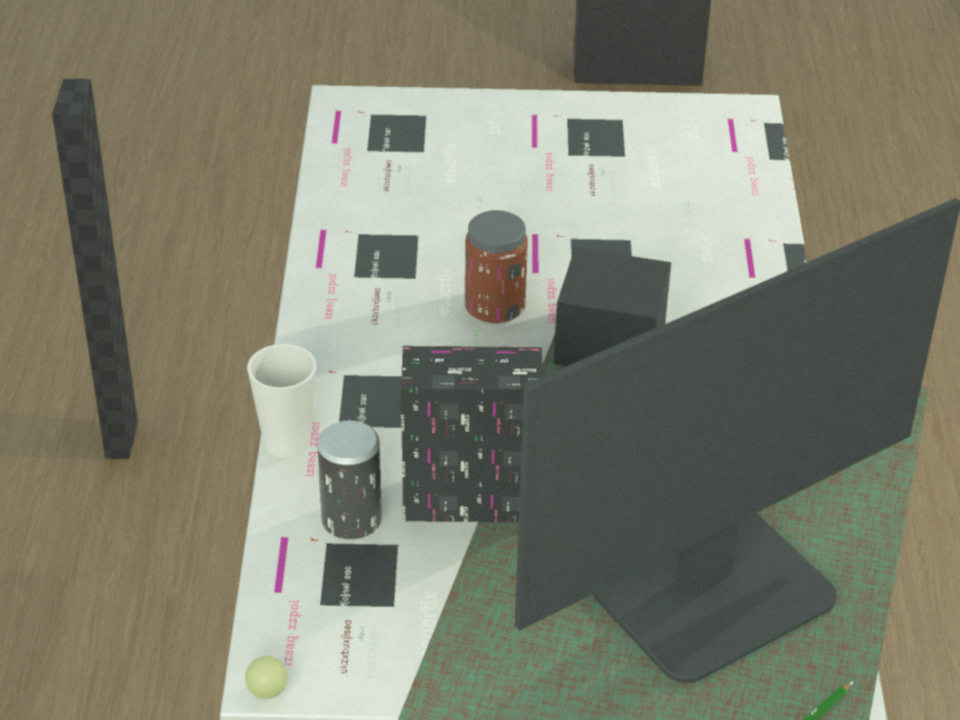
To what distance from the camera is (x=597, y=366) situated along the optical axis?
172.6cm

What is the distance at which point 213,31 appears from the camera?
4578 mm

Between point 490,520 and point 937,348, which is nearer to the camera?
point 490,520

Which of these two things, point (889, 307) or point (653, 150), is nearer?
point (889, 307)

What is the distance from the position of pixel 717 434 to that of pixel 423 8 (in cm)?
293.9

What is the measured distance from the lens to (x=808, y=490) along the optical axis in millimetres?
2193

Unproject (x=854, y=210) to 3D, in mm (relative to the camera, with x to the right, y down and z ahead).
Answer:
(778, -311, 4091)

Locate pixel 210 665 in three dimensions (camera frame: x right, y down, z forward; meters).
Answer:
(-0.431, 0.489, 3.152)

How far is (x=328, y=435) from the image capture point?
2072 millimetres

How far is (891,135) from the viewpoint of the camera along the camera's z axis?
4.30m

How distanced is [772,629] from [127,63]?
2.85 meters

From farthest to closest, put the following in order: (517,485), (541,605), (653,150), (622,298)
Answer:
(653,150), (622,298), (517,485), (541,605)

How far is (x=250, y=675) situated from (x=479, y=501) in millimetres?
333

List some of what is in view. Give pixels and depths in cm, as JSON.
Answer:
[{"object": "cup", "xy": [284, 397], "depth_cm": 214.6}, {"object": "box", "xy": [607, 302], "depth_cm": 228.4}]

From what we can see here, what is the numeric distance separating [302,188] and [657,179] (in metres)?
0.47

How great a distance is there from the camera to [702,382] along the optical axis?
1831 millimetres

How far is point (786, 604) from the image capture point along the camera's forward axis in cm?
205.2

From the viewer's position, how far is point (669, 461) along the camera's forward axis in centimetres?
187.5
